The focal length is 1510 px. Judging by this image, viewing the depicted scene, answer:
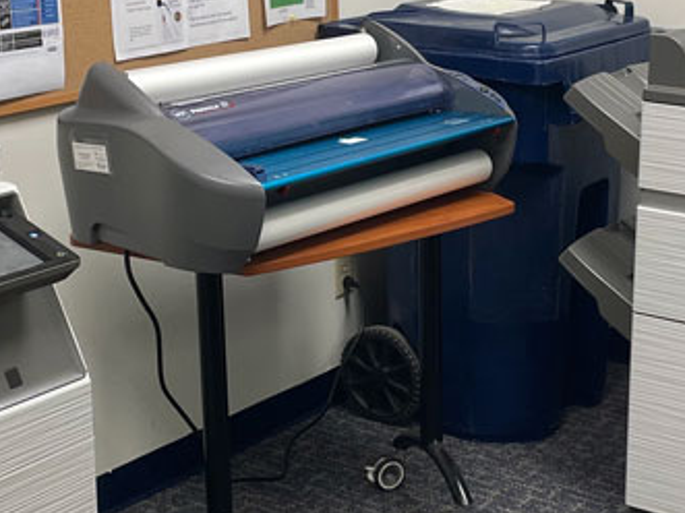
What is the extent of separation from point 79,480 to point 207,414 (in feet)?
2.60

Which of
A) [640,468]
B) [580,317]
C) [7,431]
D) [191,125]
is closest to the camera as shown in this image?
[7,431]

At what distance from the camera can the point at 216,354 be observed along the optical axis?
2.86m

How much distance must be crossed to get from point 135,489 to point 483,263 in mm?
949

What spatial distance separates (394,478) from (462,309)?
459 mm

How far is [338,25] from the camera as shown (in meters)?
3.49

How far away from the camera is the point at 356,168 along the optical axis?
2.77 metres

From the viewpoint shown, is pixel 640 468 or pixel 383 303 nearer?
pixel 640 468

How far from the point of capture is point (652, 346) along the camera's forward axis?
303 centimetres

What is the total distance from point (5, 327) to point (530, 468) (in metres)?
1.72

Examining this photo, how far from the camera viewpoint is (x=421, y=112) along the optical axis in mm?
2989

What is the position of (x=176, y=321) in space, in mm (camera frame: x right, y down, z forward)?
(-369, 146, 3368)

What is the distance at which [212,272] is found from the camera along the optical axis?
8.48 feet

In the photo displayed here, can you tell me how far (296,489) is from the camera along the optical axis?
3370 millimetres

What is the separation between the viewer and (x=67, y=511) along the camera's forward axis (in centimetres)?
211

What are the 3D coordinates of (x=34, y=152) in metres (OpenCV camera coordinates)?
(-0.60, -0.20, 2.97)

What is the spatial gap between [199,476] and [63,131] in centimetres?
110

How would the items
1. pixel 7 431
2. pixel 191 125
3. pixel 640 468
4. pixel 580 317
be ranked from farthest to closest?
pixel 580 317 > pixel 640 468 > pixel 191 125 > pixel 7 431

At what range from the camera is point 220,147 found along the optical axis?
2595 mm

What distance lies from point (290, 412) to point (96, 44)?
44.6 inches

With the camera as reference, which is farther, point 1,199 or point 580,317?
point 580,317

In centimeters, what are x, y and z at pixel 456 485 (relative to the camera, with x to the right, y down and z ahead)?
(24, 49, 322)

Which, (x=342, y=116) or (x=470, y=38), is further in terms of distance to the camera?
(x=470, y=38)
